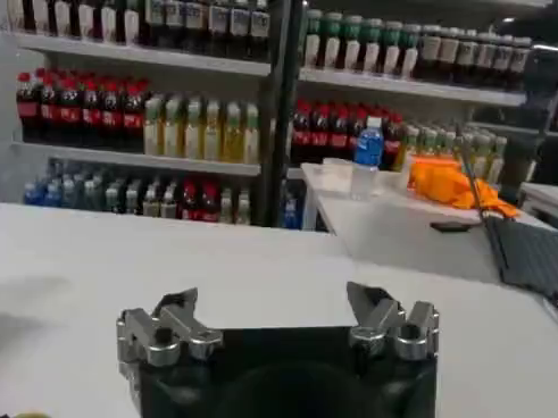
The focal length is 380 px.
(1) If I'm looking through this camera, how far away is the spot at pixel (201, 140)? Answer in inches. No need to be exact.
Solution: around 54 inches
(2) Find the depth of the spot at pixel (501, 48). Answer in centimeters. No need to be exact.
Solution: around 141 centimeters
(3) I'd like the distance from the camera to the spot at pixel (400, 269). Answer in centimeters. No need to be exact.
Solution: around 63 centimeters
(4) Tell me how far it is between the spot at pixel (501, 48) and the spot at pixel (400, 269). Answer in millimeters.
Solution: around 1215 millimeters
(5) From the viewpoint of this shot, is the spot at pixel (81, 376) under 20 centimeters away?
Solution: no
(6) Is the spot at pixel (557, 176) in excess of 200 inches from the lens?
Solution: no
